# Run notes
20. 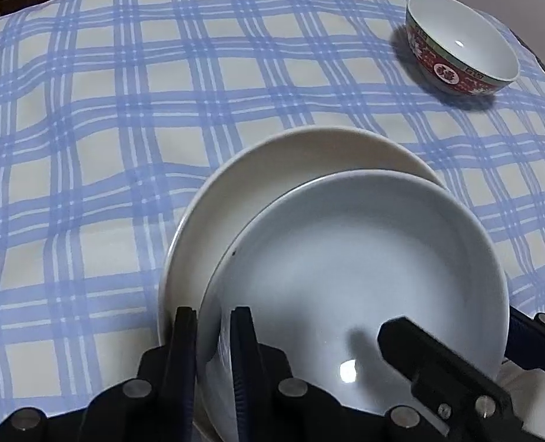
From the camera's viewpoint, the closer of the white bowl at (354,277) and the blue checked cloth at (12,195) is the white bowl.
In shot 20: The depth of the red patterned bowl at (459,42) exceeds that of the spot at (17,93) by 8.9 cm.
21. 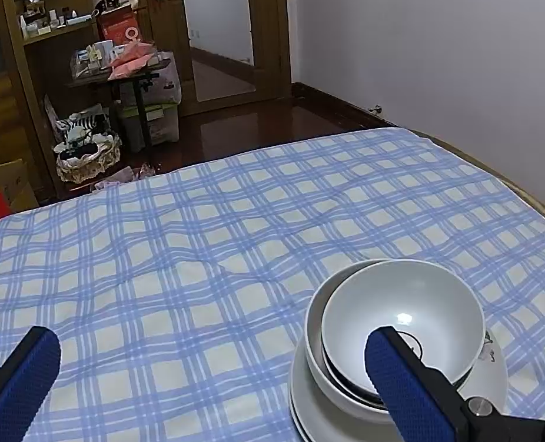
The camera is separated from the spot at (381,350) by 10.0 cm.
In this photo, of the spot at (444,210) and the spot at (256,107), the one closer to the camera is the spot at (444,210).
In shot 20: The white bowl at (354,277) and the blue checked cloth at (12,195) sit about 19.2 cm from each other.
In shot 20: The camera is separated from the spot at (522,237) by 22.9 cm.
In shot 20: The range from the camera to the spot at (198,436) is 14.7 cm.
